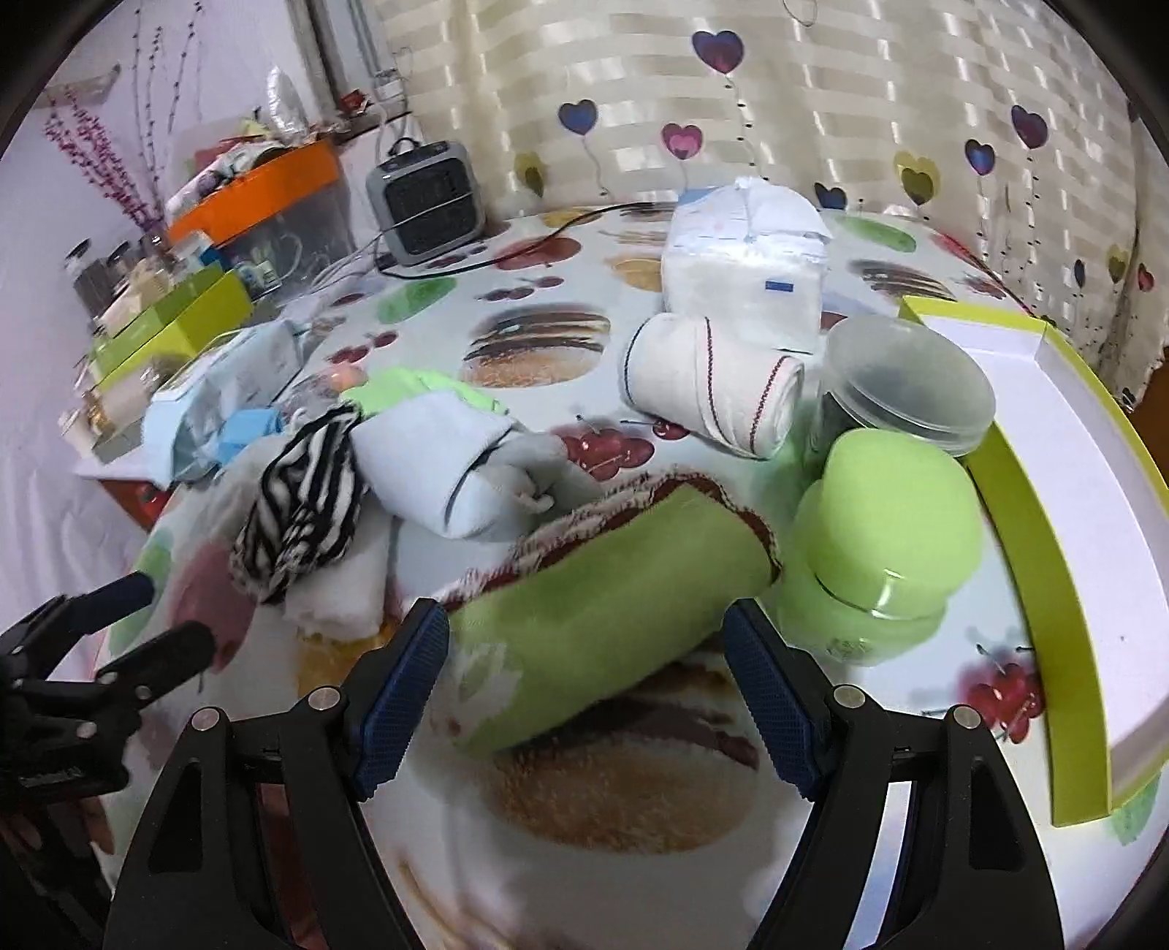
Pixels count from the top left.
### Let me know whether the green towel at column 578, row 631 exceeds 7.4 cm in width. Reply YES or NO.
NO

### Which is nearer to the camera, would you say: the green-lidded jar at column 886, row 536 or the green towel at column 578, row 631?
green-lidded jar

